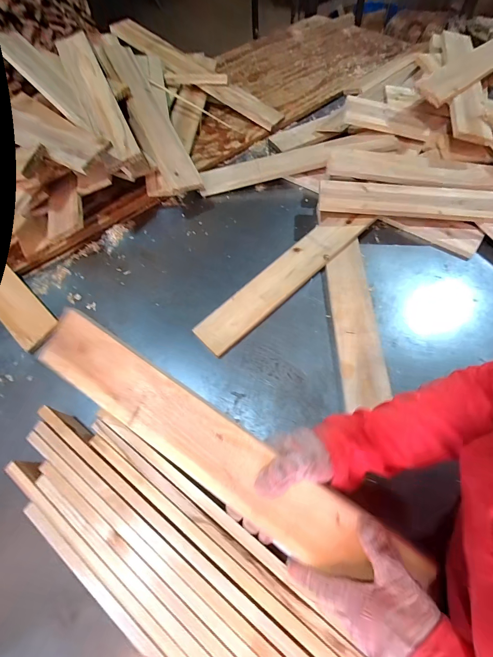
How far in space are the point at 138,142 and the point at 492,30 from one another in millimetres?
1122

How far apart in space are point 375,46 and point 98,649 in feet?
5.62

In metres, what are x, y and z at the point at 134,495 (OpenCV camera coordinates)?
(-0.154, 0.228, 0.407)

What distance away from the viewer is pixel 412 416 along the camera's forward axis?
0.32 metres

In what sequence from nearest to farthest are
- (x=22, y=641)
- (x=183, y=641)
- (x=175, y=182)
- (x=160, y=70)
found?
(x=183, y=641), (x=22, y=641), (x=175, y=182), (x=160, y=70)

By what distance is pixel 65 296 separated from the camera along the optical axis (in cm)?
64.7

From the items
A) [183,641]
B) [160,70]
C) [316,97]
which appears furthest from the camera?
[316,97]

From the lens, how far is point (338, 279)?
0.62 m

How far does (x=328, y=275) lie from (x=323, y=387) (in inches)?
9.35

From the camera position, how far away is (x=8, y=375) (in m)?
0.57

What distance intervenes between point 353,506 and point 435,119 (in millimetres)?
916

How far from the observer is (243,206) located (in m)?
0.75

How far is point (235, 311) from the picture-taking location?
1.970ft

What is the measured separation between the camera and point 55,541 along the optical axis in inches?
15.16

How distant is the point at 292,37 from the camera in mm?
1173

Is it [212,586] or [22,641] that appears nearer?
[212,586]

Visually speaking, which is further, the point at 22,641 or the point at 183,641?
the point at 22,641

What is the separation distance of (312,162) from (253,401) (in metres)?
0.60

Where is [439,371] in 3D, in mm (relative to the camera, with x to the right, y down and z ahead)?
(350, 78, 540)

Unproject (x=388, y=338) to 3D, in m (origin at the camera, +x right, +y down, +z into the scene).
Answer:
(0.272, 0.018, 0.571)

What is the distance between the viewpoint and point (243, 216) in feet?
2.41

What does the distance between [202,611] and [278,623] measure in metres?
0.09

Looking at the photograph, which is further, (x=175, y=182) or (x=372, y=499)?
(x=175, y=182)
